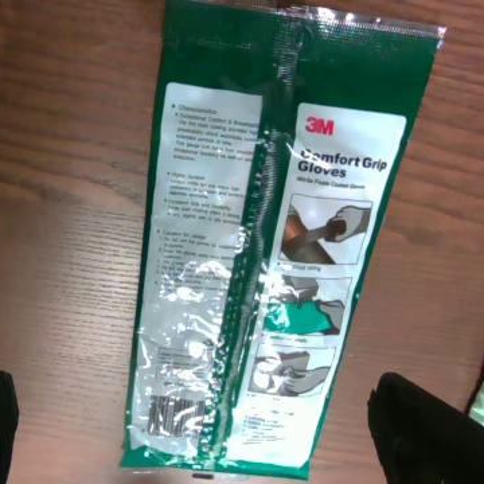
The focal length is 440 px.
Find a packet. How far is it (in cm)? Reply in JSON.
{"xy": [292, 82], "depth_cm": 22.5}
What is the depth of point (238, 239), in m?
0.25
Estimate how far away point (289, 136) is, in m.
0.23
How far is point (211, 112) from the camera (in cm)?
22.9
